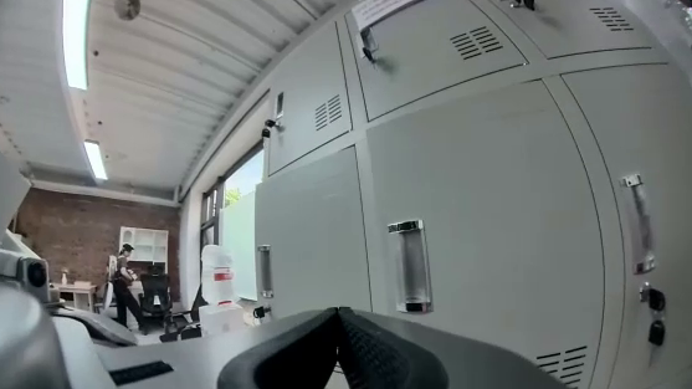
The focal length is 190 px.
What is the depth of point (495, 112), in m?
0.17
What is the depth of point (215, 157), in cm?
223.7
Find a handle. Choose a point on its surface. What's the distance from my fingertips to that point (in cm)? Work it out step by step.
Where the fingertips would meet: pixel (329, 303), depth ≈ 10.7 cm
Handle: pixel (406, 235), depth ≈ 22.8 cm
Ahead = object depth − fingertip depth = 22.8 − 10.7 = 12.1 cm
Right of the fingertips ≈ 9.0 cm
Down from the fingertips ≈ -2.7 cm
Straight-line distance = √(ahead² + right² + down²) = √(12.1² + 9.0² + (-2.7)²) = 15.3 cm
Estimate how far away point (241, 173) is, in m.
2.36
